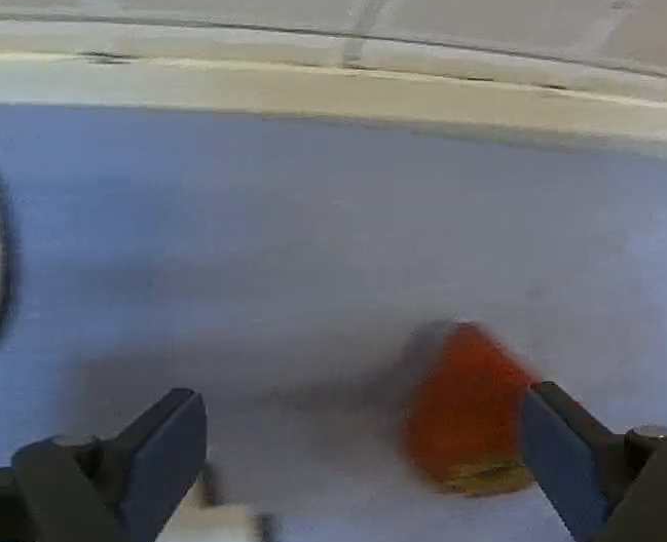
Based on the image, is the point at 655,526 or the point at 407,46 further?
the point at 407,46

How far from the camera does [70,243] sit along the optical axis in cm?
19.3

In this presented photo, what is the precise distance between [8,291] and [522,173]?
0.161m

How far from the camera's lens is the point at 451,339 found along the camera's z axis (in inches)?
7.97

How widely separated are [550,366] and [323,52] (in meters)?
0.116

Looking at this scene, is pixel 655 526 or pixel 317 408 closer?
pixel 655 526

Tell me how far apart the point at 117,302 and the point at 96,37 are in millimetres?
74

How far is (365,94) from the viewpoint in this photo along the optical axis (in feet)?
0.756

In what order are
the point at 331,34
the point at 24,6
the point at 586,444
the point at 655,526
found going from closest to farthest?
the point at 655,526 → the point at 586,444 → the point at 24,6 → the point at 331,34

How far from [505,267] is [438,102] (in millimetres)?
56

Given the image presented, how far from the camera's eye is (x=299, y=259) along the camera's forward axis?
21.2cm

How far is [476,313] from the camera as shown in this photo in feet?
0.732

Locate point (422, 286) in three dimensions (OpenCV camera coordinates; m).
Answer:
(0.026, 0.005, 0.221)

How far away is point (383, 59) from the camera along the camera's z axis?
0.748 feet

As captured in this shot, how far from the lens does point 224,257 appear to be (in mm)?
206

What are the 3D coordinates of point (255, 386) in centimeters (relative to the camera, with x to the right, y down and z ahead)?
(-2.0, 3.0, 19.8)

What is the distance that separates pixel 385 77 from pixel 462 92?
0.088 feet

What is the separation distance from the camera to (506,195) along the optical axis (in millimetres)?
240

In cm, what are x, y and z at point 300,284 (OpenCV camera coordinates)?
(-0.9, 0.4, 21.0)

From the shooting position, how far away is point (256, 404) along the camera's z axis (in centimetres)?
19.6

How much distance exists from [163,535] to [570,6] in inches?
7.36

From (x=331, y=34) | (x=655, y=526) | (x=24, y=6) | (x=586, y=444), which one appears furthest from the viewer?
(x=331, y=34)

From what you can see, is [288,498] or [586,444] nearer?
[586,444]
